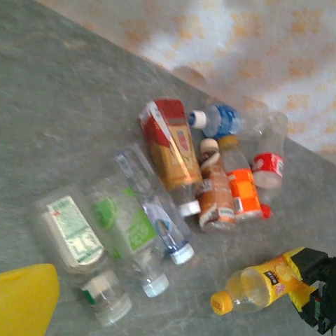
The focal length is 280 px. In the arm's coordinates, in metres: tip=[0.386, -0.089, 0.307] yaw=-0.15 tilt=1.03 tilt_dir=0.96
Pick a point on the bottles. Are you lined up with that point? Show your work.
Bottles: pixel (178, 182)
Where the gripper would land if lowered straight down: (41, 285)
Gap right in the image ≈ 0.144 m
Gap up in the image ≈ 0.139 m
Image right, in the arm's axes = (cos(yaw), sin(yaw)) = (cos(-0.15), sin(-0.15)) = (0.989, -0.149)
Image up, in the arm's axes = (-sin(yaw), cos(yaw)) = (0.149, 0.989)
Move = gap right * image right + gap up * image up = 0.144 * (0.989, -0.149) + 0.139 * (0.149, 0.989) = (0.163, 0.116) m
Goal = tip + move = (0.386, -0.089) + (0.163, 0.116) = (0.549, 0.027) m
Distance to move = sqrt(0.163^2 + 0.116^2) = 0.200 m
Lined up (within 0.02 m)? 0.200 >= 0.02, so no
